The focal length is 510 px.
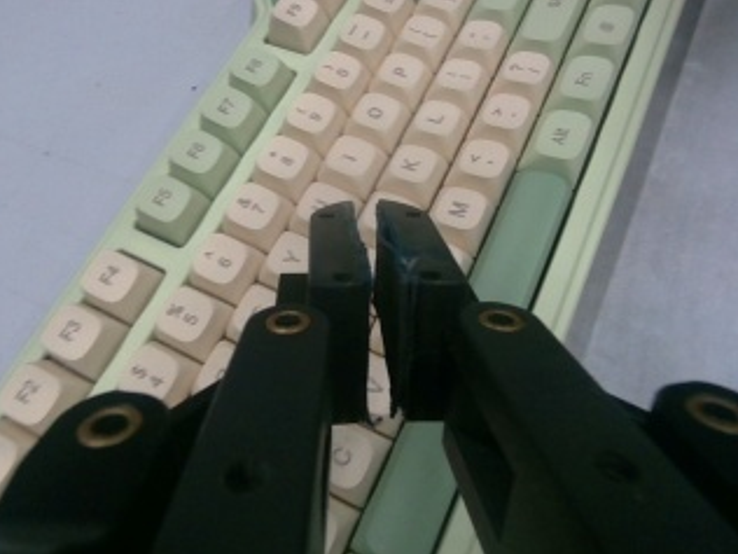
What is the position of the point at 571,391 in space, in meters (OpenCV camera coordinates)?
(0.025, 0.014, 0.065)

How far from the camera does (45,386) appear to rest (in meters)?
0.131

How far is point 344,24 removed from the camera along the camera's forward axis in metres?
0.178

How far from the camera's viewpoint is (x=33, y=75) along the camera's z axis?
244 mm

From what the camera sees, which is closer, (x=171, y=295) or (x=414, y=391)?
(x=414, y=391)

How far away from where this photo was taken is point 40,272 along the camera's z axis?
0.194 m

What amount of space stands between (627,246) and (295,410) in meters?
0.145

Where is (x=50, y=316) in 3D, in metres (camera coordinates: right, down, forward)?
(-0.092, 0.011, 0.141)

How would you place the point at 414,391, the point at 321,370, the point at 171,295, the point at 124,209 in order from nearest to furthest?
1. the point at 321,370
2. the point at 414,391
3. the point at 171,295
4. the point at 124,209

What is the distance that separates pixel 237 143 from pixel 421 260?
0.100m

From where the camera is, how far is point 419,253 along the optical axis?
0.093m

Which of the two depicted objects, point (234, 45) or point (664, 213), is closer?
point (664, 213)

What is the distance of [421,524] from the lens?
0.385ft

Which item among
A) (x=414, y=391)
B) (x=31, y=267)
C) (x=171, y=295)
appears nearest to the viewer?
(x=414, y=391)

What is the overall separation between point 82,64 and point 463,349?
25.5cm

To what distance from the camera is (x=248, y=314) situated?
0.141 m

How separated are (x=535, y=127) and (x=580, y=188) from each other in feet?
0.078

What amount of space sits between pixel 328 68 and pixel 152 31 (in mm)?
132

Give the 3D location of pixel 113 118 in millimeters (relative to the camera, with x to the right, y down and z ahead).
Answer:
(-117, -73, 225)

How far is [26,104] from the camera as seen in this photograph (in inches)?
9.30

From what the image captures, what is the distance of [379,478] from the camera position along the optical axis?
126 millimetres

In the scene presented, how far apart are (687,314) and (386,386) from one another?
0.098 meters

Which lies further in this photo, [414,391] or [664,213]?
[664,213]
